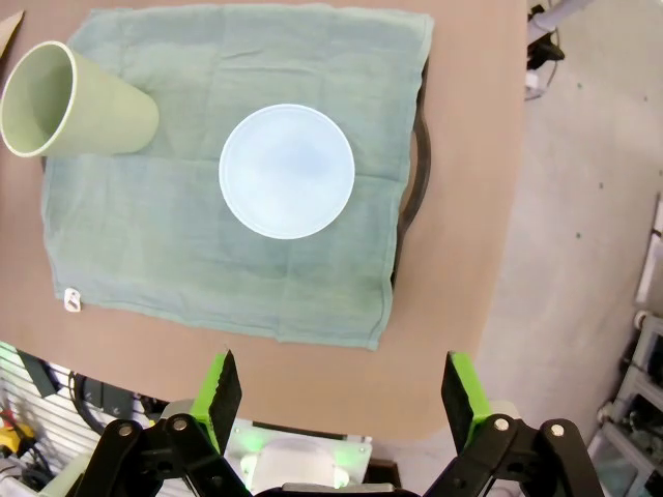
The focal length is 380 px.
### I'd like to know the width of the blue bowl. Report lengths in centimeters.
approximately 11.4 centimetres

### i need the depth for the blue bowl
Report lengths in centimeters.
approximately 30.6 centimetres

